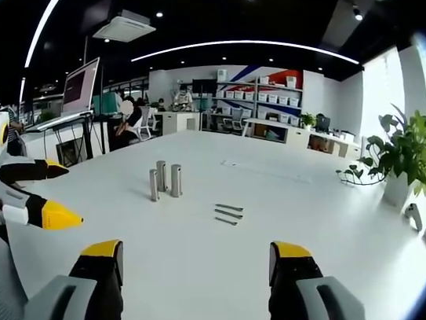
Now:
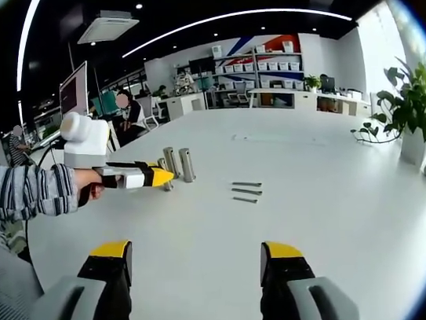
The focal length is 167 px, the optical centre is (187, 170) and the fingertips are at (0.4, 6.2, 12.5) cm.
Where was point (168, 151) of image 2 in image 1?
[161, 164]
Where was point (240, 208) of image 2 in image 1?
[221, 228]
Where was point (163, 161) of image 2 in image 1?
[155, 173]
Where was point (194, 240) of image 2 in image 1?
[175, 250]
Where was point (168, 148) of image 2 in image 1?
[161, 161]
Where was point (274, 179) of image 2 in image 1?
[256, 207]
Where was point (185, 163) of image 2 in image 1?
[175, 178]
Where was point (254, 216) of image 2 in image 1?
[234, 238]
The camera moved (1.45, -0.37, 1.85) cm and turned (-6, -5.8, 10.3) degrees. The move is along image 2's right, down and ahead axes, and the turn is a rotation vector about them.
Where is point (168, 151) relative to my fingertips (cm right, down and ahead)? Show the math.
In image 1: (161, 164)
Lens distortion: small
Corrected for the turn = (161, 164) rotated by (6, 5.8, -10.3) degrees = (176, 150)
Disparity in x = 176 - 168 = 8 px, too small to triangulate
Depth by eye ≈ 32.3 cm
Right of the camera = (x - centre x) · depth / focal length = (168 - 187) · 32.3 / 167 = -3.7 cm
Down from the camera = (y - centre y) · depth / focal length = (151 - 170) · 32.3 / 167 = -3.7 cm
Offset = (right, down, depth) - fingertips = (-3.7, -3.7, 32.3) - (0.4, 6.2, 12.5) = (-4.1, -9.9, 19.8) cm
Would the fingertips close on that exact spot? no
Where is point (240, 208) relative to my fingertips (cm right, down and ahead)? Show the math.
In image 1: (221, 228)
Lens distortion: small
Corrected for the turn = (221, 228) rotated by (6, 5.8, -10.3) degrees = (246, 202)
Disparity in x = 246 - 240 = 6 px, too small to triangulate
Depth by eye ≈ 23.5 cm
Right of the camera ≈ 7.8 cm
Down from the camera ≈ 5.6 cm
Offset = (right, down, depth) - fingertips = (7.8, 5.6, 23.5) - (0.4, 6.2, 12.5) = (7.4, -0.6, 11.0) cm
Would the fingertips close on that exact spot? no
